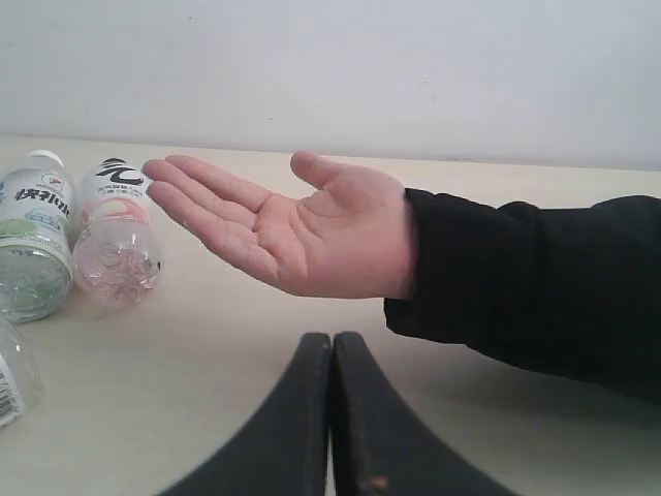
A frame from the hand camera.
(1) How far is the black sleeve at x=536, y=284 displaced sideways from the gripper fingers (centimetres)?
Solution: 10.3 right
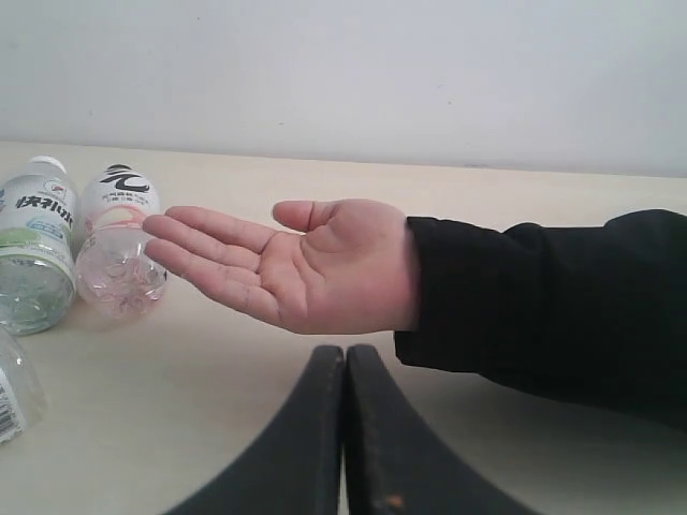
(2) How far is the pink bottle at x=121, y=259 displaced sideways from the gripper fingers (centimetres)?
Solution: 15.9 left
